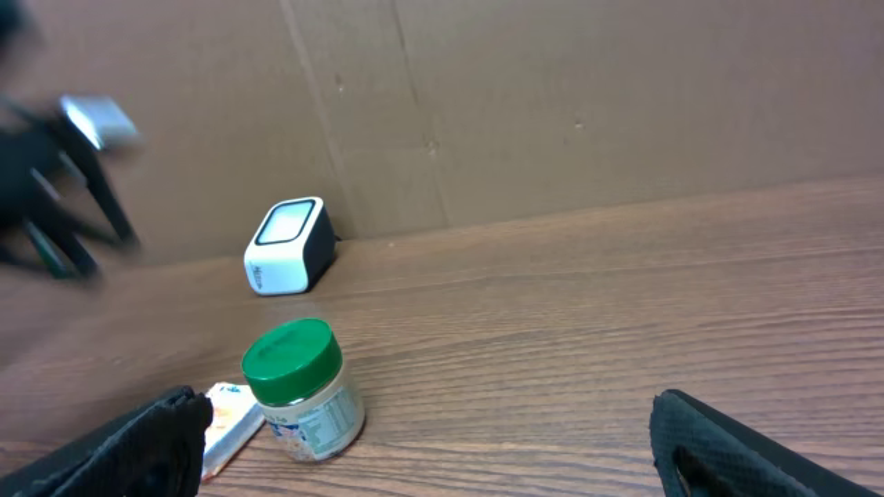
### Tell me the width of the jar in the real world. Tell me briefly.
For the jar, the width is 6.2 cm.

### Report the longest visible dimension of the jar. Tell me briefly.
The object referred to as the jar is roughly 10.2 cm long.

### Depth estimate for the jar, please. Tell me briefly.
The z-distance from the camera to the jar is 29.1 cm.

